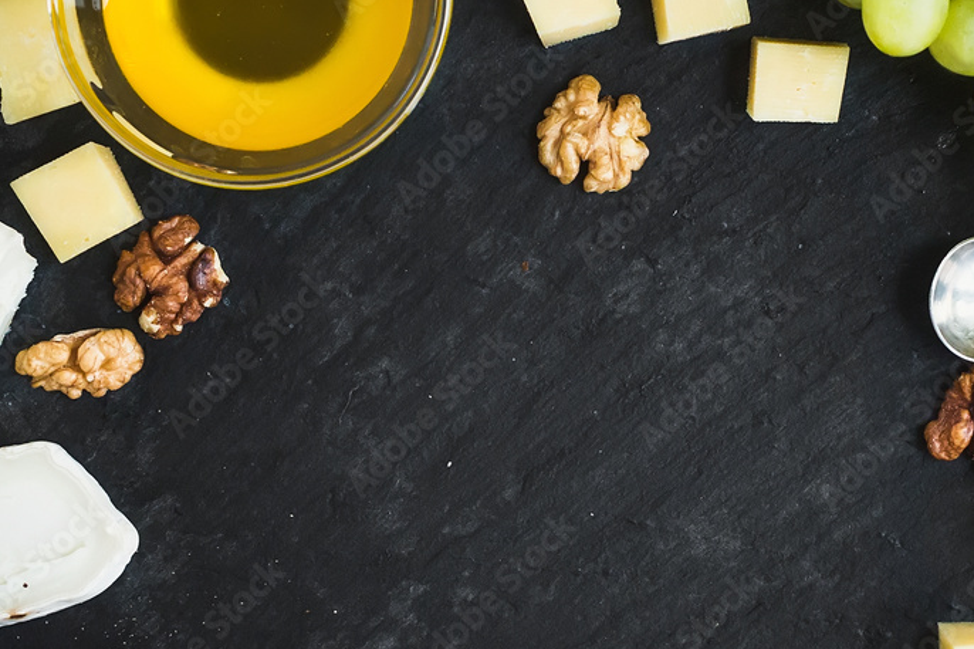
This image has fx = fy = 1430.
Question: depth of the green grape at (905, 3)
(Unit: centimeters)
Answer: ~30.1 cm

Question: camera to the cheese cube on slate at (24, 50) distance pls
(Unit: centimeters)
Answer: ~32.8 cm

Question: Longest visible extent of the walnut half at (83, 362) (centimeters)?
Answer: ~2.9 cm

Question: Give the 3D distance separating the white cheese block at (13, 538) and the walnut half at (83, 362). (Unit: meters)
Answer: ~0.044 m

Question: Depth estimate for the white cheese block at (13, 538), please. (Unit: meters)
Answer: ~0.330 m

